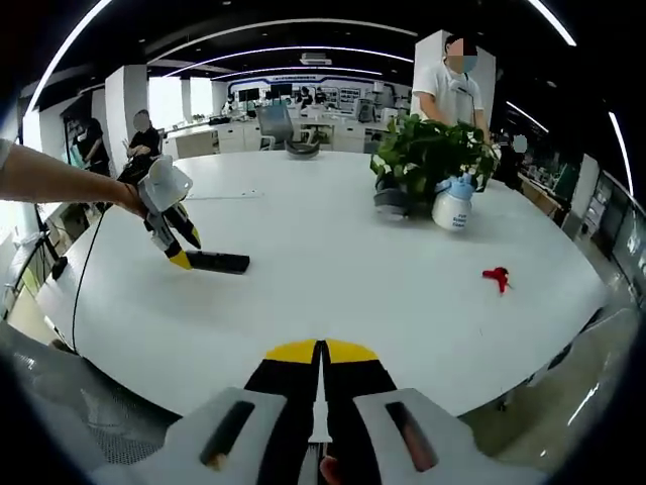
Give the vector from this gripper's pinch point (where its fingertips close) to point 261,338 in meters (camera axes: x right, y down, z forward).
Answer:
(-0.093, 0.077, 0.136)

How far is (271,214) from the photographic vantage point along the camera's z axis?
20.71 inches

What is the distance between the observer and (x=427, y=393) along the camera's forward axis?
197 millimetres

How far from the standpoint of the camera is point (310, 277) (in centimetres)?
36.4

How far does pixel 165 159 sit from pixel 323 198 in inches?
17.53

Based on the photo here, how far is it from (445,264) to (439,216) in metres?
0.153

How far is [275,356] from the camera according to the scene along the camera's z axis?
86 mm

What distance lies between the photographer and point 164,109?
3371 mm

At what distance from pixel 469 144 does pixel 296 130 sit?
2627mm

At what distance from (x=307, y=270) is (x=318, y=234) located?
110 millimetres

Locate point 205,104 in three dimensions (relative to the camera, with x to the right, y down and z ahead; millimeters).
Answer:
(-3446, -4096, 4652)

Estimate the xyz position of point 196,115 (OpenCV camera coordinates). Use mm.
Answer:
(-3346, -3392, 4228)

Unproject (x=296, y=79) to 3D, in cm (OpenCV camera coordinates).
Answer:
(-73.7, -477.1, 486.6)

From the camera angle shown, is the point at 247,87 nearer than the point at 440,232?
No

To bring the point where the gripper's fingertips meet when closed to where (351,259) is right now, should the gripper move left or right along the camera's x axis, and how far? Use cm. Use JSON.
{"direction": "right", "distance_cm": 4.7}

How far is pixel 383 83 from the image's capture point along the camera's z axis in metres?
4.781

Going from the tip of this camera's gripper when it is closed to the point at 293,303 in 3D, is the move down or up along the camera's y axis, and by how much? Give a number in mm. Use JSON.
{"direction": "down", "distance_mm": 39}

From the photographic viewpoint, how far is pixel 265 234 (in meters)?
0.456

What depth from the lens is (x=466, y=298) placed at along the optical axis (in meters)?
0.323

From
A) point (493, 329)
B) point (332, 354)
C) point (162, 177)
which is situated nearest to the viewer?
point (332, 354)

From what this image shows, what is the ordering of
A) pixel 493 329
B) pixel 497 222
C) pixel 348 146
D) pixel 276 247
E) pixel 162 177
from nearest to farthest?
pixel 162 177 → pixel 493 329 → pixel 276 247 → pixel 497 222 → pixel 348 146

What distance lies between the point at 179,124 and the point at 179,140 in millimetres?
2329

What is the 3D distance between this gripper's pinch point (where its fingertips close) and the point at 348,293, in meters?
0.215

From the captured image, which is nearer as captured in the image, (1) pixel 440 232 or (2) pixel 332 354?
(2) pixel 332 354

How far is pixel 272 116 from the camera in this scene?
221.4 cm

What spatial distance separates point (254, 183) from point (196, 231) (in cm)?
37.1

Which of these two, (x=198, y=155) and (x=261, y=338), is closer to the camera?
(x=261, y=338)
